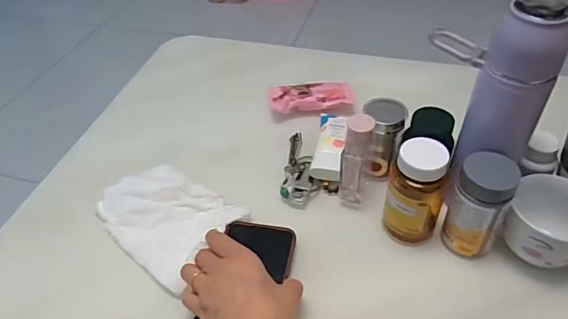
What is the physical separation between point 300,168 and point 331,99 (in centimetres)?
13.2

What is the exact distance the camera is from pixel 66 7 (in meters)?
2.270

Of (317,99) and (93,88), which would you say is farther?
(93,88)

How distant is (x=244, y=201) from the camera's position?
54.5cm

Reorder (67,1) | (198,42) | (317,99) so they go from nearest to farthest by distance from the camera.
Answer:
(317,99), (198,42), (67,1)

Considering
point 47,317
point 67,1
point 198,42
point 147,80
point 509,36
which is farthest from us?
point 67,1

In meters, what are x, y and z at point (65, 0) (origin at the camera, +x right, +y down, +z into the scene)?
(-1.086, -0.791, 2.269)

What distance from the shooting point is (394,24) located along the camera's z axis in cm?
213.8

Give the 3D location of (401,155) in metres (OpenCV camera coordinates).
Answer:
(0.113, -0.004, 0.440)

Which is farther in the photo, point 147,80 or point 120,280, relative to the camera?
point 147,80

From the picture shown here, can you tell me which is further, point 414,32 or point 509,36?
point 414,32

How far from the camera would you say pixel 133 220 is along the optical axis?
514 millimetres

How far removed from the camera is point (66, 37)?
7.573 ft

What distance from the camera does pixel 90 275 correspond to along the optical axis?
19.25 inches

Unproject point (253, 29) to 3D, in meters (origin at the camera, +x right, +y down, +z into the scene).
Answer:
(-0.133, -0.569, 1.999)

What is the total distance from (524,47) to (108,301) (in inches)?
18.25

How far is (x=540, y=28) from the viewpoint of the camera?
14.42 inches

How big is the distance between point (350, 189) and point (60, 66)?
5.343 feet

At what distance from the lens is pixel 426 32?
2134 millimetres

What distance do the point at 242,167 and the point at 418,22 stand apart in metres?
1.781

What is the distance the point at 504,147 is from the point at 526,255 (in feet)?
0.359

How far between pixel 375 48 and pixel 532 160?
5.865 feet

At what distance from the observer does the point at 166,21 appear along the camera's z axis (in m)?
1.968
